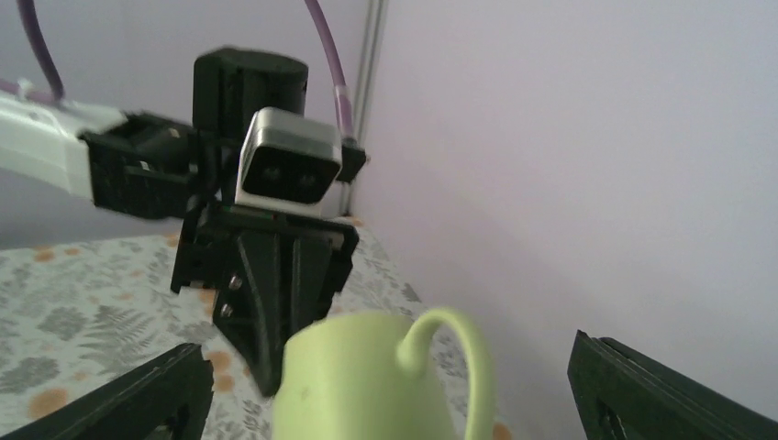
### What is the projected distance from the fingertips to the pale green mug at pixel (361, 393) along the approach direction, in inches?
1.4 in.

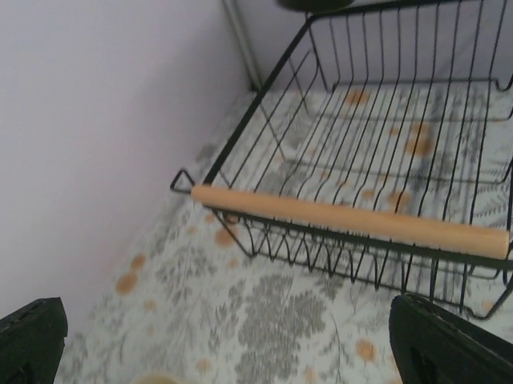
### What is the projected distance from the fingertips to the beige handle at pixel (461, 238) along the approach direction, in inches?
4.6 in.

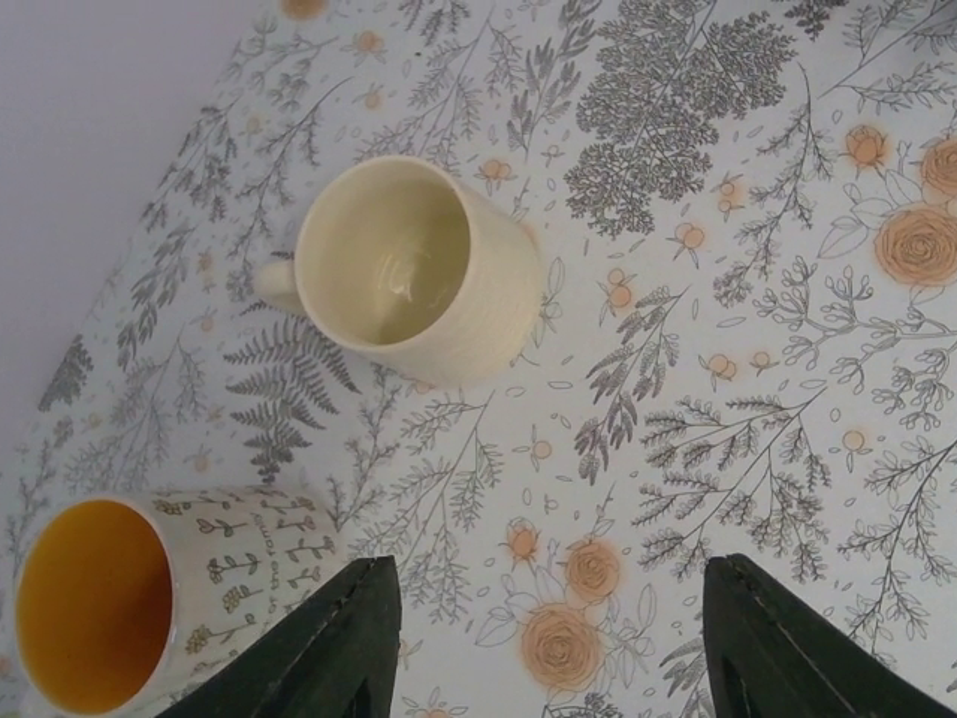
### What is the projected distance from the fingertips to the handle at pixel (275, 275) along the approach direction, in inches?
8.8 in.

